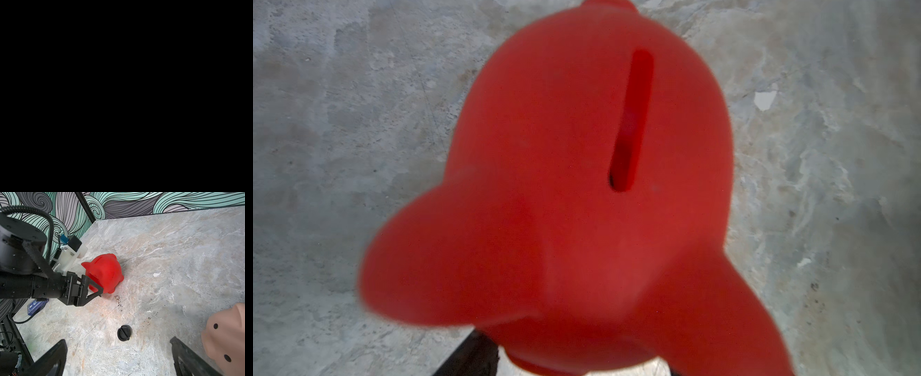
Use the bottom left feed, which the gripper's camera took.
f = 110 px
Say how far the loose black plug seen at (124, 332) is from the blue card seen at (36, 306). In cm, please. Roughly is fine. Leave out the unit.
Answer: 41
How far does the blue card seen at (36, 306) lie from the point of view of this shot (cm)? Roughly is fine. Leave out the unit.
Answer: 44
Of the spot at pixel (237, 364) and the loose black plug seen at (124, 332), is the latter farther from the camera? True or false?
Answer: True.
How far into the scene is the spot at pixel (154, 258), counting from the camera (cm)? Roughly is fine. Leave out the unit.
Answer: 38
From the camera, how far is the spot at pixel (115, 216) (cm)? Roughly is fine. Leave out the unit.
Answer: 66
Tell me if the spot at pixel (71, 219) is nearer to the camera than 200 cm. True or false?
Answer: True.
